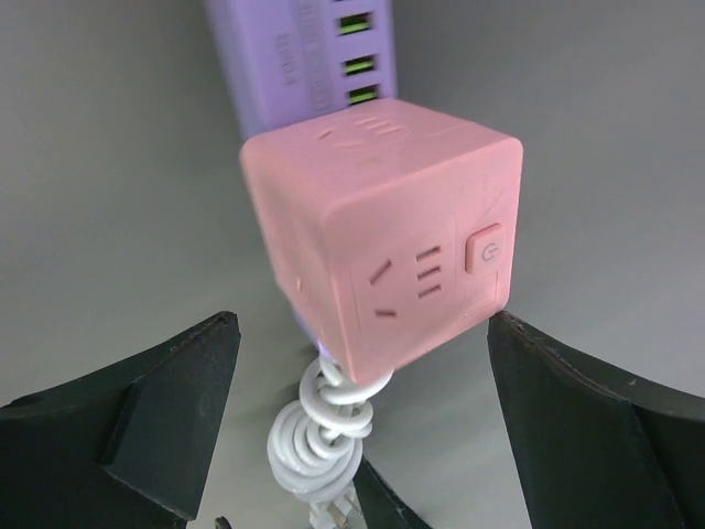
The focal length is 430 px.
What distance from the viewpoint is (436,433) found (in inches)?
13.54

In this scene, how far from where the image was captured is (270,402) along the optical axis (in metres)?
0.270

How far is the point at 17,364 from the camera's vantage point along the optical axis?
0.206 m

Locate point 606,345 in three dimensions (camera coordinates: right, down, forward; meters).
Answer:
(0.198, 0.064, 0.340)

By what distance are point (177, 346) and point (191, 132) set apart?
98mm

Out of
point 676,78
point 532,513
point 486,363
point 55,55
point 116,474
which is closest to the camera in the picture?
point 116,474

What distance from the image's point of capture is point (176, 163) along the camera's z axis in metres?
0.175

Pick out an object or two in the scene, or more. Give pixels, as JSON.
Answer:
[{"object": "pink cube adapter", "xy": [386, 254]}, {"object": "purple power strip", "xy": [310, 56]}, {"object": "coiled white cord", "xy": [325, 435]}]

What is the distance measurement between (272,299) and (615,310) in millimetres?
253

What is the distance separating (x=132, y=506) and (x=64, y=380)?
17.3 cm

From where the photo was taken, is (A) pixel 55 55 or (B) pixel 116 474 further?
(A) pixel 55 55

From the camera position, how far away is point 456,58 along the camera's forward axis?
18.1 centimetres

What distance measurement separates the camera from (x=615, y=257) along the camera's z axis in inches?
11.11

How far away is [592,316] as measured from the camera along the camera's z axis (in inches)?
12.33

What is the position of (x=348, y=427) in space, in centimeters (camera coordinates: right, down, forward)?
(-0.5, 8.4, 22.2)

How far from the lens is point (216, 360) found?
0.130 m

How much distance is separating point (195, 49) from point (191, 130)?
3.0 cm
